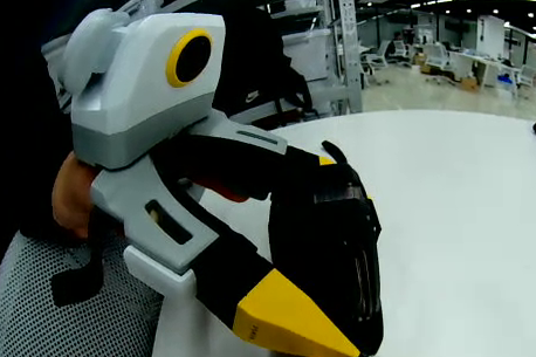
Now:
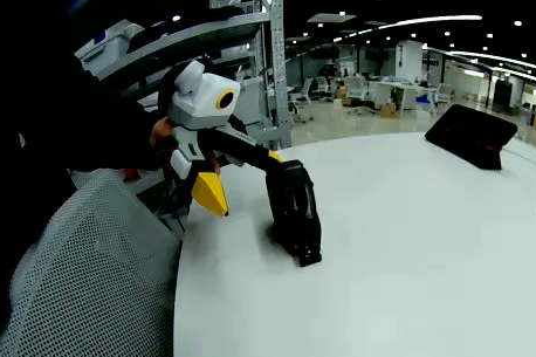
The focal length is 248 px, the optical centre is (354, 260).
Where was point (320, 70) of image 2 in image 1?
[397, 34]
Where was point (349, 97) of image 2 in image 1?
[428, 65]
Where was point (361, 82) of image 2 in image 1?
[441, 51]
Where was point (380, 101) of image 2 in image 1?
[461, 73]
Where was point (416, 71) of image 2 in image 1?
[498, 48]
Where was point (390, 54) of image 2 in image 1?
[471, 27]
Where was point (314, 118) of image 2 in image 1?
[390, 81]
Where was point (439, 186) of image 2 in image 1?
out of view
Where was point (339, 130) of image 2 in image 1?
[417, 97]
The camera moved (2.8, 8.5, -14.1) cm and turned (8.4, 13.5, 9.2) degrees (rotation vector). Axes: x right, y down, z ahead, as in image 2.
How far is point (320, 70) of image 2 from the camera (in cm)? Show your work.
Match in image 1: (397, 34)
Lens distortion: too large to triangulate
Depth by eye: about 438.7 cm
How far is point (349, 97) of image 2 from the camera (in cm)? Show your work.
Match in image 1: (428, 65)
Lens distortion: too large to triangulate
Depth by eye: about 381.8 cm
